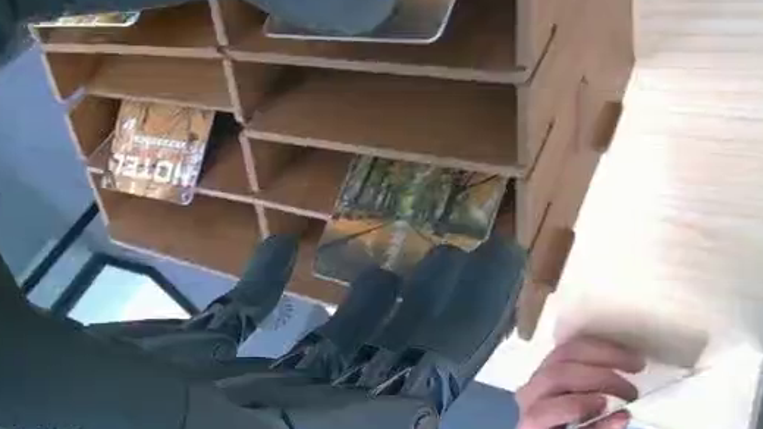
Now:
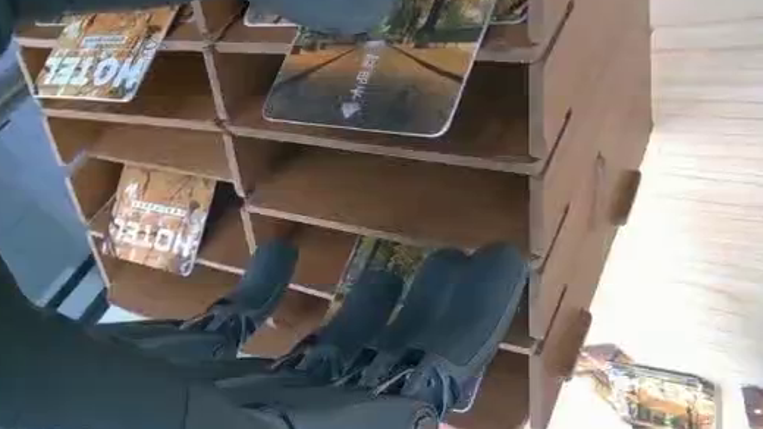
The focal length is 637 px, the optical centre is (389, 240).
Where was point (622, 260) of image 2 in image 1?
[604, 191]
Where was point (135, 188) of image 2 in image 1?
[134, 124]
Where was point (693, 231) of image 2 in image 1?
[671, 166]
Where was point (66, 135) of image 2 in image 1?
[65, 71]
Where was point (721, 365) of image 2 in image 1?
[696, 301]
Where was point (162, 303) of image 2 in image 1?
[163, 235]
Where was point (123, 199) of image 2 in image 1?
[122, 134]
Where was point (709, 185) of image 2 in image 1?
[686, 119]
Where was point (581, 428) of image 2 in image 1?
hidden
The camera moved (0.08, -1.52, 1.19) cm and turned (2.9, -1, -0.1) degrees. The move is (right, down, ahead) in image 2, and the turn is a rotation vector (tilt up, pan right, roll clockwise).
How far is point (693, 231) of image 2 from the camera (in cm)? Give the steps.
In image 1: (671, 166)
Lens distortion: small
With the camera's turn undone = (671, 166) rotated by (-2.9, 1, 0.1) degrees = (683, 199)
Parallax in y = 199 − 231 = -32 px
Pixels from centre = 199 − 240 = -41 px
Depth = (focal length × move down − pixels from centre × move ahead) / parallax = (637 × (-1.52) − (-41) × 1.19) / (-32) = (-968.24 − (-48.79)) / (-32) = -919.45 / (-32) = 28.7 cm
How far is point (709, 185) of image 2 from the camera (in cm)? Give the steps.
In image 1: (686, 119)
Lens distortion: small
With the camera's turn undone = (686, 119) rotated by (-2.9, 1, 0.1) degrees = (697, 152)
Parallax in y = 152 − 185 = -33 px
Pixels from centre = 152 − 240 = -88 px
Depth = (focal length × move down − pixels from centre × move ahead) / parallax = (637 × (-1.52) − (-88) × 1.19) / (-33) = (-968.24 − (-104.72)) / (-33) = -863.52 / (-33) = 26.2 cm
